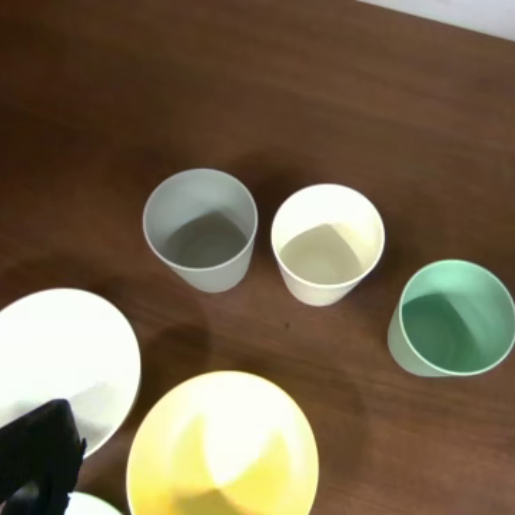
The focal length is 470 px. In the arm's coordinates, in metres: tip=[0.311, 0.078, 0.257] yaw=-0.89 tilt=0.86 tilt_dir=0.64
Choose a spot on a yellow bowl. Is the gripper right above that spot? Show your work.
Yellow bowl: pixel (223, 451)
Spot straight below the gripper: (287, 446)
Error right in the picture ≈ -0.045 m
Error up in the picture ≈ -0.003 m
Picture right, in the arm's axes = (cos(yaw), sin(yaw)) = (cos(-0.89), sin(-0.89)) = (0.629, -0.777)
Picture up, in the arm's axes = (-sin(yaw), cos(yaw)) = (0.777, 0.629)
Move = error right × picture right + error up × picture up = -0.045 × (0.629, -0.777) + (-0.003) × (0.777, 0.629) = (-0.031, 0.033) m
Target = tip + move = (0.311, 0.078) + (-0.031, 0.033) = (0.280, 0.111) m
Length of the move = √((-0.031)² + 0.033²) = 0.045 m
Lined up (within 0.02 m)? 0.045 ≥ 0.02, so no
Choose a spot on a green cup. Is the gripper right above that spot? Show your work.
Green cup: pixel (452, 331)
Spot straight below the gripper: (287, 446)
Error right in the picture ≈ 0.131 m
Error up in the picture ≈ 0.087 m
Picture right, in the arm's axes = (cos(yaw), sin(yaw)) = (cos(-0.89), sin(-0.89)) = (0.629, -0.777)
Picture up, in the arm's axes = (-sin(yaw), cos(yaw)) = (0.777, 0.629)
Move = error right × picture right + error up × picture up = 0.131 × (0.629, -0.777) + 0.087 × (0.777, 0.629) = (0.150, -0.047) m
Target = tip + move = (0.311, 0.078) + (0.150, -0.047) = (0.461, 0.031) m
Length of the move = √(0.150² + (-0.047)²) = 0.157 m
Lined up (within 0.02 m)? 0.157 ≥ 0.02, so no
